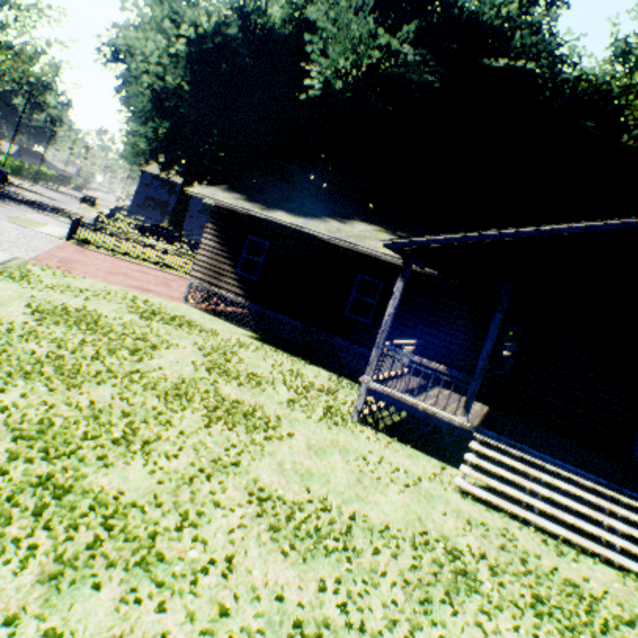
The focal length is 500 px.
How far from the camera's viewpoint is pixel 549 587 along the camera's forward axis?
7.72 m

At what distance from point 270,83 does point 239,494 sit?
68.2ft

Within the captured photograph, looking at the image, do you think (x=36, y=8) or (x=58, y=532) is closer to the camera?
(x=58, y=532)

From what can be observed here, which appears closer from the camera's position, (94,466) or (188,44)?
(94,466)

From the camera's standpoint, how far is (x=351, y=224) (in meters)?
19.4

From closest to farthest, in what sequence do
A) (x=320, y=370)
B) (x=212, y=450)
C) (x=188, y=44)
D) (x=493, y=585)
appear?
(x=493, y=585), (x=212, y=450), (x=320, y=370), (x=188, y=44)

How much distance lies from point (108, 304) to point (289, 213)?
7.11 m

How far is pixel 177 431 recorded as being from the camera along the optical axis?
8.90 m

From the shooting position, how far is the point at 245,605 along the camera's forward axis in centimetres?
542

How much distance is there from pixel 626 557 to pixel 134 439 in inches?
354

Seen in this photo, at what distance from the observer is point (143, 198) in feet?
262

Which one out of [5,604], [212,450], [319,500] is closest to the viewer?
[5,604]

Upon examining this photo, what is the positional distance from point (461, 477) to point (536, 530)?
77.5 inches

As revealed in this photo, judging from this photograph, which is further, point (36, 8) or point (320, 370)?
point (36, 8)

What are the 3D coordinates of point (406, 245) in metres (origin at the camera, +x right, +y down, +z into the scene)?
(2.17, -1.85, 11.93)

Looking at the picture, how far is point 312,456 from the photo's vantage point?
9.74 m

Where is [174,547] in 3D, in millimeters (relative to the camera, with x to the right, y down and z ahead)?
(-1548, 2460, 5938)

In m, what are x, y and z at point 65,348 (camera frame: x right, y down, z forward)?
(-5.30, 0.54, 11.12)

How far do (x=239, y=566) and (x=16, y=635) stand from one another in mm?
2212

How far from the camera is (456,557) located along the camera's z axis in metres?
7.70

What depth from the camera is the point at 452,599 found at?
666 cm

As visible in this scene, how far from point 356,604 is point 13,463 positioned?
4378 millimetres

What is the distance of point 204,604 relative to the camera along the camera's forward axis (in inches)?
207
